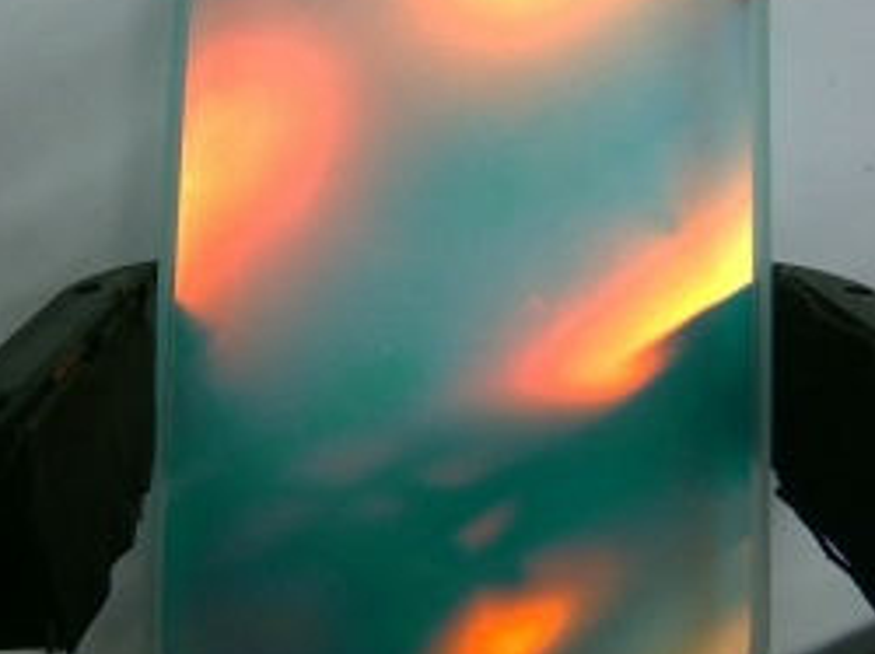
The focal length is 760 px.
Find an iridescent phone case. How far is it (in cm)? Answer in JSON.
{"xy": [456, 508], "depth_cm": 8.1}
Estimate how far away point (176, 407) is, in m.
0.08
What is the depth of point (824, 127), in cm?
10.3
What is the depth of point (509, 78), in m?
0.08
